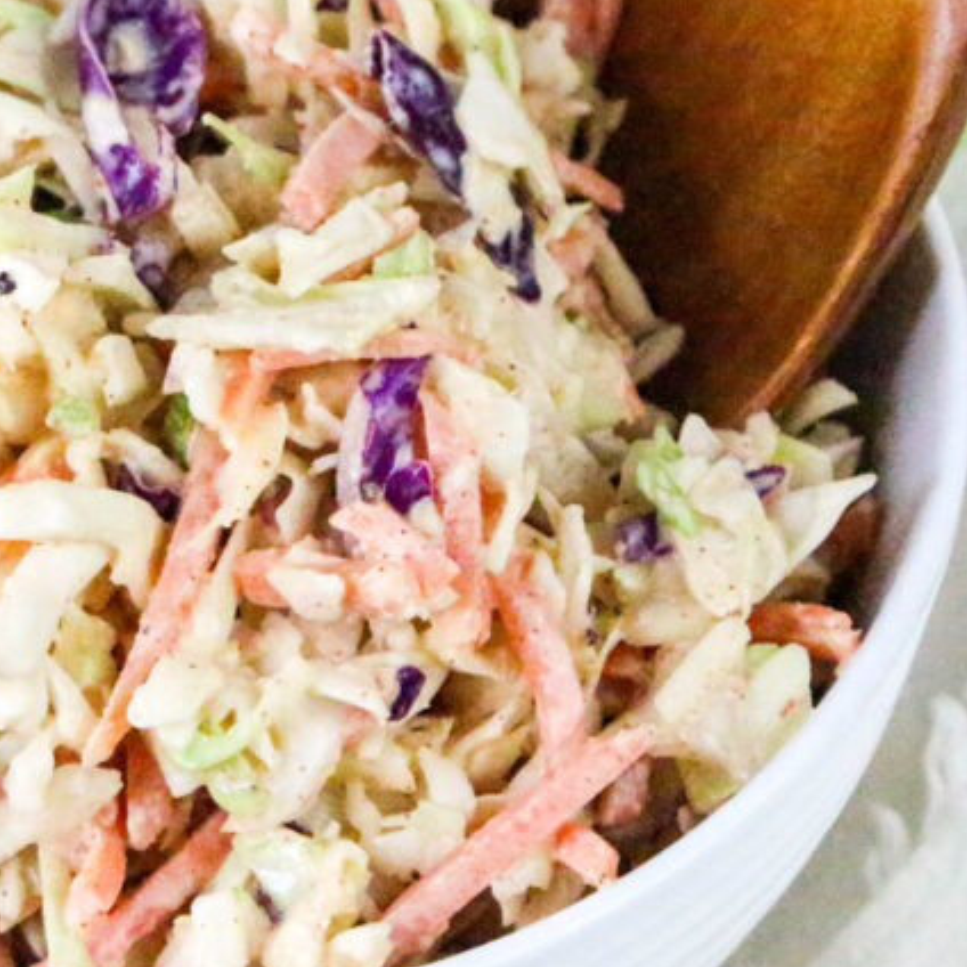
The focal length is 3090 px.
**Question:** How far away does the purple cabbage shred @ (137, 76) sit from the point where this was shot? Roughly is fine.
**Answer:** 29cm

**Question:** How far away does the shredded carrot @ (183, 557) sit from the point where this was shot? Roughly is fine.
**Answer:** 27cm

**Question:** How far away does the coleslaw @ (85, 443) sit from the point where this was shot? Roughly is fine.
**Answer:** 28cm

